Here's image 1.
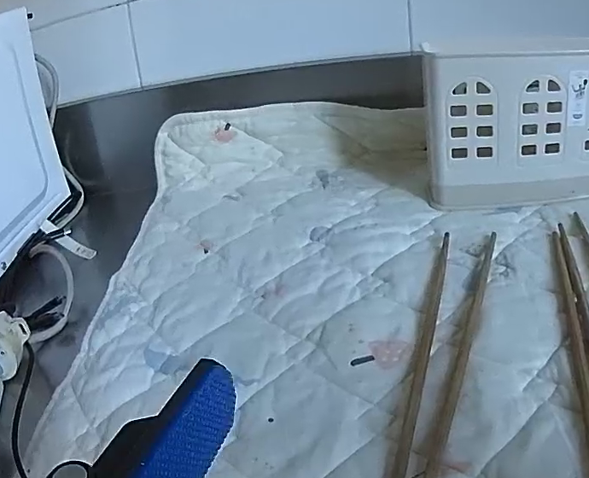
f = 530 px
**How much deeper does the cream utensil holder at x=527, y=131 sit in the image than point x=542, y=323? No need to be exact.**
0.10 m

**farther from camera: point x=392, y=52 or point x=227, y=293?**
Point x=392, y=52

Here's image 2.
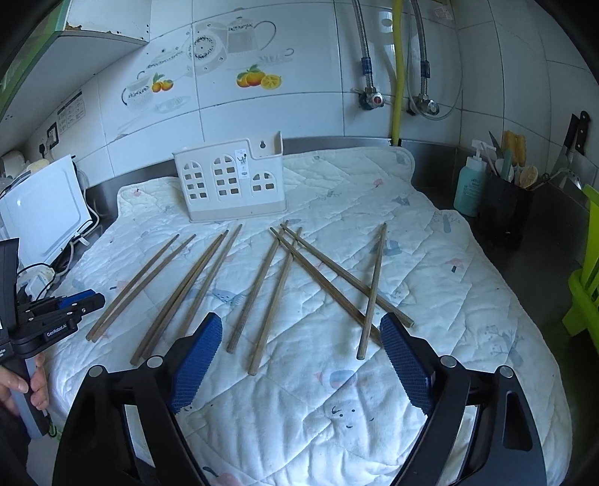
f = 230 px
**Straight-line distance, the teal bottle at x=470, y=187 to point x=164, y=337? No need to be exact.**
0.56 m

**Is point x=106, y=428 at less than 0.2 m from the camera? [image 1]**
No

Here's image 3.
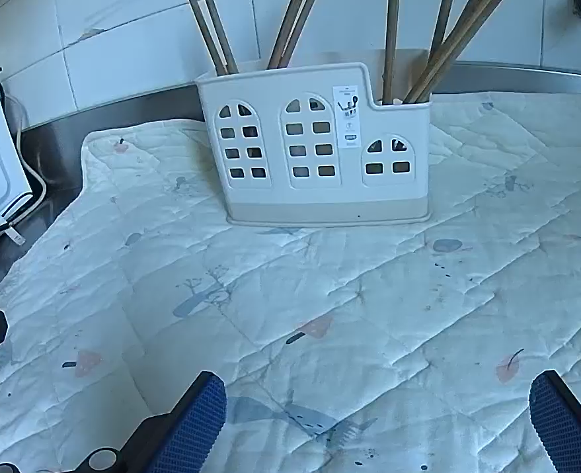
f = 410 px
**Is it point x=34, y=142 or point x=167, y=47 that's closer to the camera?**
Point x=167, y=47

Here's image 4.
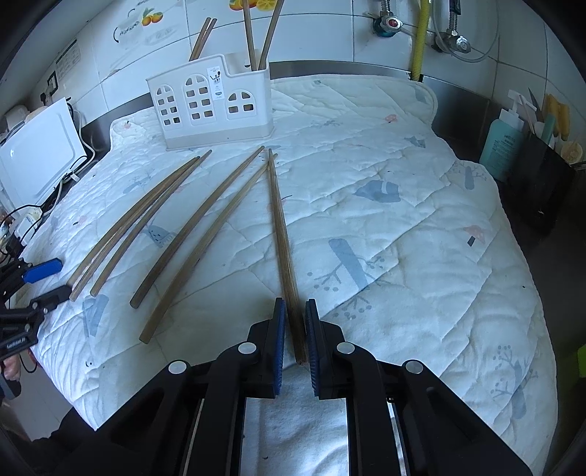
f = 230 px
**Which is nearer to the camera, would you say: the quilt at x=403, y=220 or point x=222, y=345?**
Point x=222, y=345

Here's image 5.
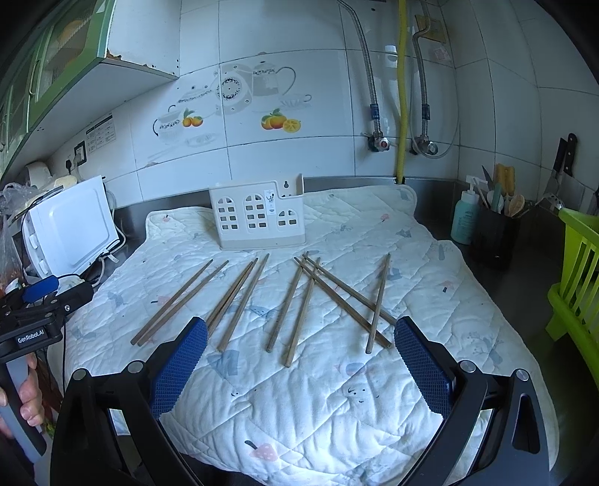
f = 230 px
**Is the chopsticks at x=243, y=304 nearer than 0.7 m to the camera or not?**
Yes

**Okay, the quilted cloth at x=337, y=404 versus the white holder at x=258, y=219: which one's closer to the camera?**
The quilted cloth

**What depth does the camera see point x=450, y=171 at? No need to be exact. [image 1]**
0.45 m

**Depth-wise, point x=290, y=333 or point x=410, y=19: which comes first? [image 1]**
Point x=290, y=333

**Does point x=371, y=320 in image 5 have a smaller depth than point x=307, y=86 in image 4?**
Yes

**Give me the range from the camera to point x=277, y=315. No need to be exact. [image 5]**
0.31 m

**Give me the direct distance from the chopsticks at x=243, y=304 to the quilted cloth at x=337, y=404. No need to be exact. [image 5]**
0.20 m

